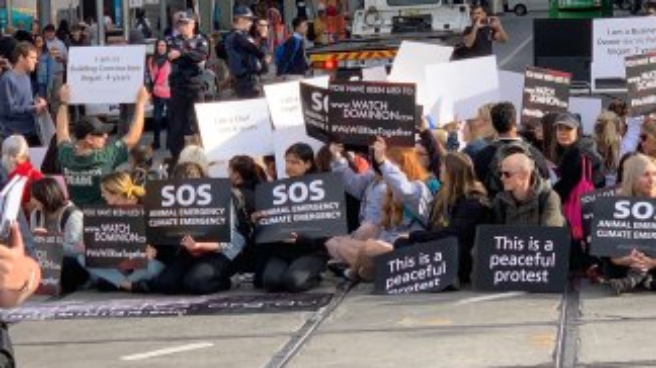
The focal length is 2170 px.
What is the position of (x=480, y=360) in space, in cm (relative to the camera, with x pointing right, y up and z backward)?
(81, -94, -1150)

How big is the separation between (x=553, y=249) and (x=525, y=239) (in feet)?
0.65

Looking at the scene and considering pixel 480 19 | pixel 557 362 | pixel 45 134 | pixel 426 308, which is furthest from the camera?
pixel 480 19

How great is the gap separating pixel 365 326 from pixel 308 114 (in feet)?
12.2

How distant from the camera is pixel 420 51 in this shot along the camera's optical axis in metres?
19.3

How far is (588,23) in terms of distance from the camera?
93.6 ft

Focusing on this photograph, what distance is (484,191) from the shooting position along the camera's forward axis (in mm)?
15172

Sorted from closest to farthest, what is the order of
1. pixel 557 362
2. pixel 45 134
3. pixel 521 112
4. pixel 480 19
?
pixel 557 362
pixel 521 112
pixel 45 134
pixel 480 19

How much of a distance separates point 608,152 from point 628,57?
174cm

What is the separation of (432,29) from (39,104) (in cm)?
2801

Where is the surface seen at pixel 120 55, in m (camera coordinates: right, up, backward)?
(-1.82, 1.13, -19.04)

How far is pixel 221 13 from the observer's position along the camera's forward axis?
53.4m

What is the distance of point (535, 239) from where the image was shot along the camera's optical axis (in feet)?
46.6

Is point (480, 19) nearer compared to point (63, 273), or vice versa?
point (63, 273)

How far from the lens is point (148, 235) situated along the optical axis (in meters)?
15.1

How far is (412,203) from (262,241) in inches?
42.9

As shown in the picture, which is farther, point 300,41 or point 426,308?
point 300,41

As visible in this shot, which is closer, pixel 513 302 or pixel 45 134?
pixel 513 302

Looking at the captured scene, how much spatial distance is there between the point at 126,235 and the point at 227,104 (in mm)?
1828

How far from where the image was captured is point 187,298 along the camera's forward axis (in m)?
14.9

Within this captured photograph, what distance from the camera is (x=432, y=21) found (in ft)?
164

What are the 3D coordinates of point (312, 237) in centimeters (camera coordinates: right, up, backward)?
(-11, -37, -1508)

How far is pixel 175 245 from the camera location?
597 inches
